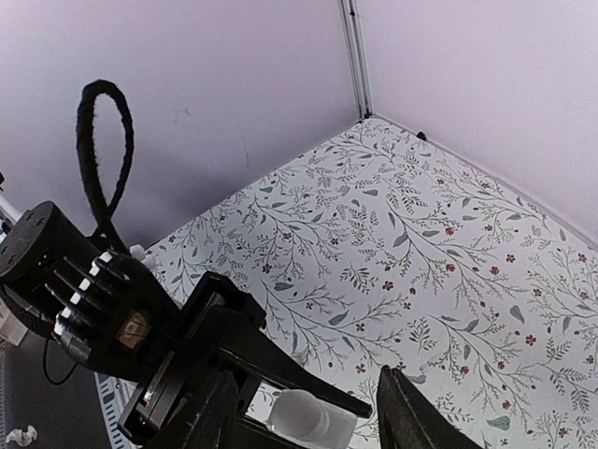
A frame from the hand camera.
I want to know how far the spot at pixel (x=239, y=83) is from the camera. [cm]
63.9
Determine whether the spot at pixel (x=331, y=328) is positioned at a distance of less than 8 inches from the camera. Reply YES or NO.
NO
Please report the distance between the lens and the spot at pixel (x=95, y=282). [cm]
7.3
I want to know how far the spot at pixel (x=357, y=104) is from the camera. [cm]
83.9
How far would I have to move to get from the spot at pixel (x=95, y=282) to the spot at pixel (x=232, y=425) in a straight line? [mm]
60
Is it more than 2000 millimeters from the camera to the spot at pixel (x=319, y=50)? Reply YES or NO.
NO
